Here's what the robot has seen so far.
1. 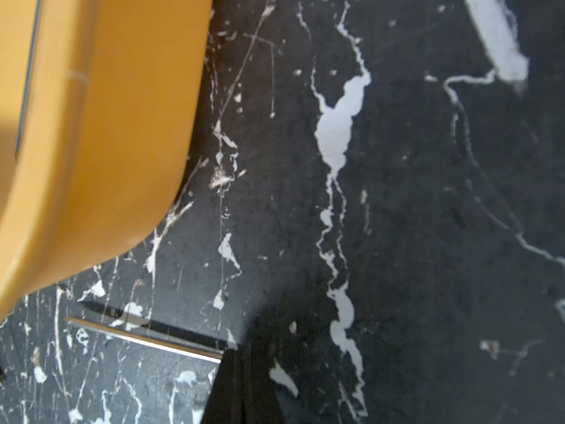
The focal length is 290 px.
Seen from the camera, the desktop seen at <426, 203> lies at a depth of 0.09 m.
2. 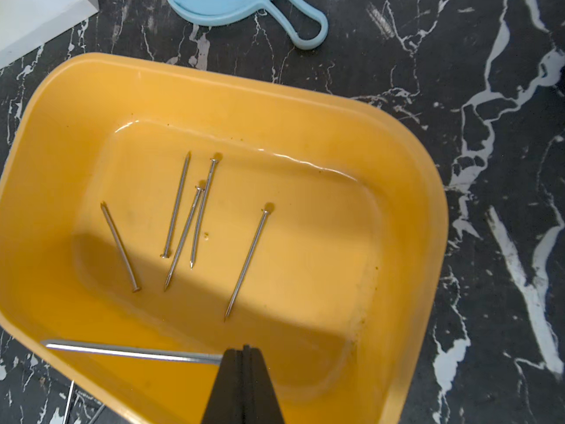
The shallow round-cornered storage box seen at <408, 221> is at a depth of 0.15 m.
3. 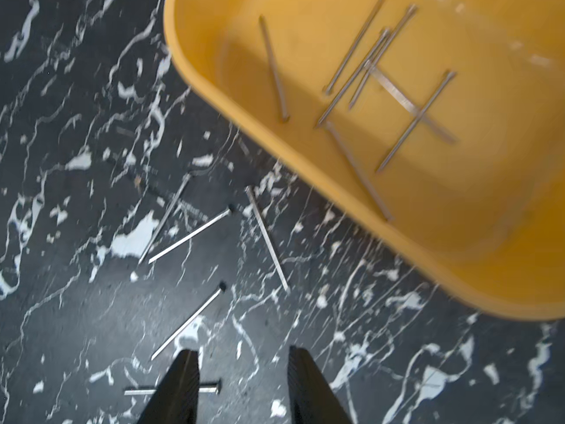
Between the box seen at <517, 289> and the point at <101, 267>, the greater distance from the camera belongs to the point at <101, 267>.
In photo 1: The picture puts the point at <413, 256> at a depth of 0.09 m.
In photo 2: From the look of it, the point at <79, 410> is 0.22 m from the camera.
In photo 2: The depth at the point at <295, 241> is 0.19 m.
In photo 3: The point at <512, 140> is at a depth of 0.20 m.
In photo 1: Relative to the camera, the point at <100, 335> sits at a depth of 0.11 m.
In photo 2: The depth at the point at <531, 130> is 0.18 m.
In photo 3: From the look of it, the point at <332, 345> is 0.21 m from the camera.
